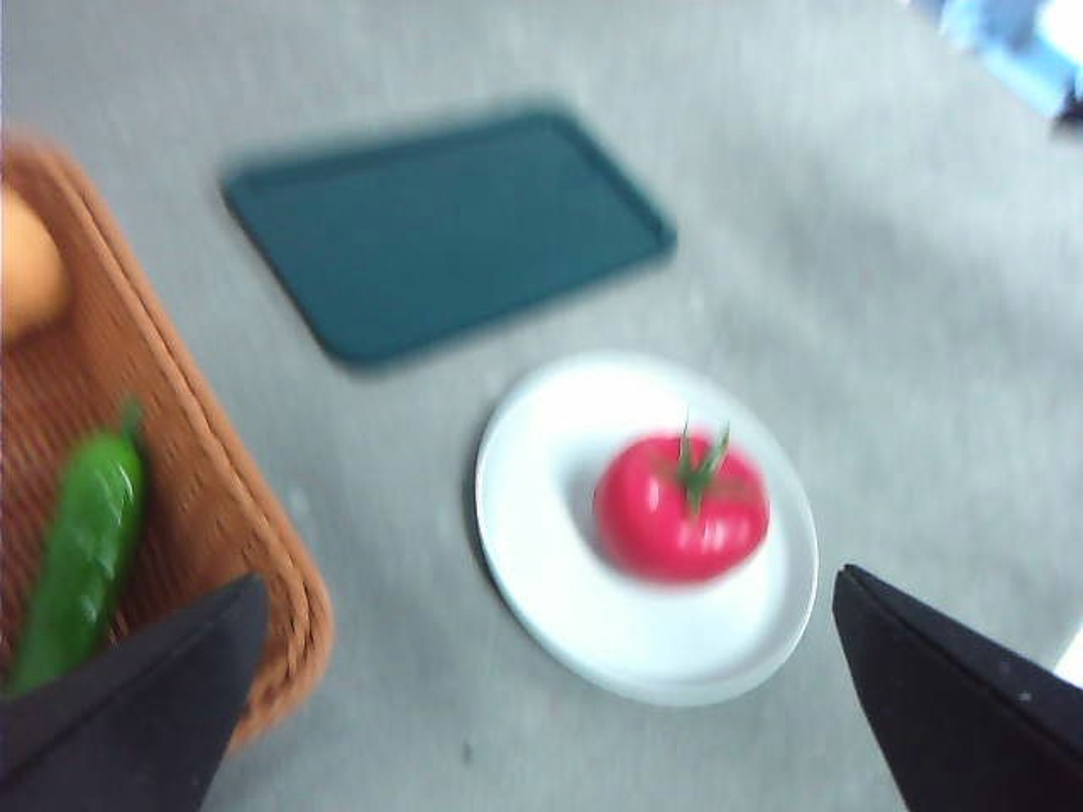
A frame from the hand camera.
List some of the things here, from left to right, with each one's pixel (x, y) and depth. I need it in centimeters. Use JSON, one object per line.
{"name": "orange round object", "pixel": [34, 291], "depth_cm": 34.8}
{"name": "brown basket", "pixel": [214, 520], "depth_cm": 30.7}
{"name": "dark green tray", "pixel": [398, 246], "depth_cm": 48.0}
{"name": "white plate", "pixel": [542, 452], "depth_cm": 41.9}
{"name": "red tomato", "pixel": [670, 508], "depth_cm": 35.8}

